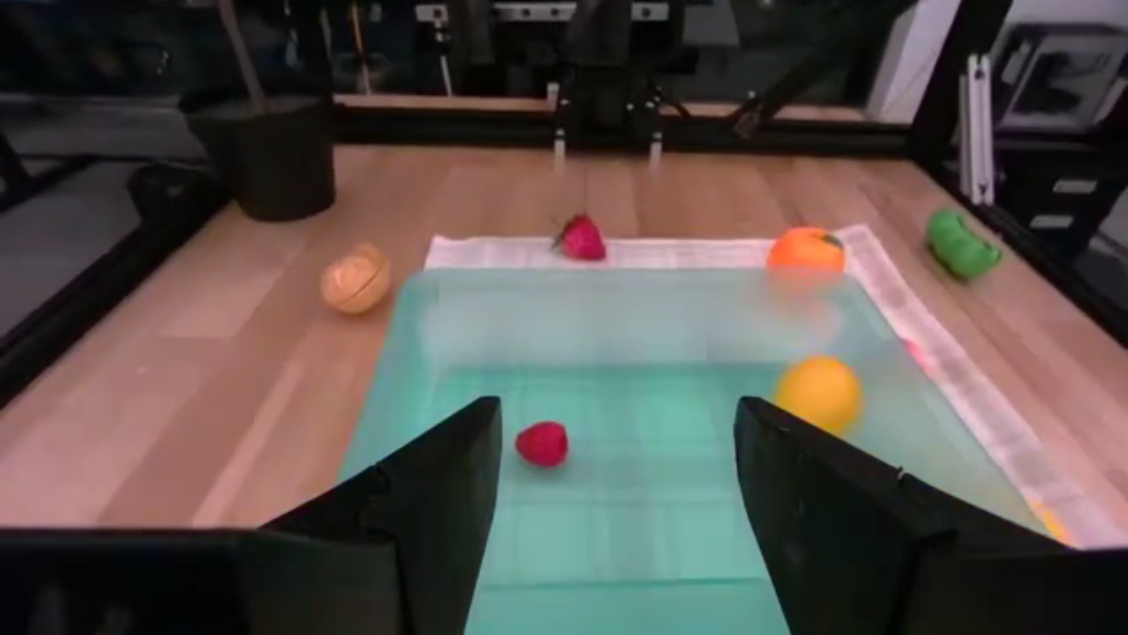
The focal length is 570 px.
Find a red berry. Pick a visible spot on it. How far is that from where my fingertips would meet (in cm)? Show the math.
Where the fingertips would meet: pixel (622, 423), depth ~ 11.0 cm
Red berry: pixel (541, 440), depth ~ 28.6 cm
Forward = object depth - fingertip depth = 28.6 - 11.0 = 17.6 cm
Right of the fingertips ~ -2.4 cm
Down from the fingertips ~ 3.9 cm
Straight-line distance = sqrt(forward**2 + right**2 + down**2) = sqrt(17.6**2 + (-2.4)**2 + 3.9**2) = 18.2 cm
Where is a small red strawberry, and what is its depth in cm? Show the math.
Position in the image: (582, 246)
Opposite edges: (566, 225), (601, 260)
Apparent size = sqrt((601 - 566)**2 + (260 - 225)**2) = 49 px
Physical size ~ 3.9 cm
Distance = focal length * physical size / apparent size = 570 * 3.9 / 49 = 45.4 cm
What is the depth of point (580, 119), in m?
0.649
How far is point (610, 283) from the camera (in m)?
0.331
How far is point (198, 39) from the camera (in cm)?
296.3
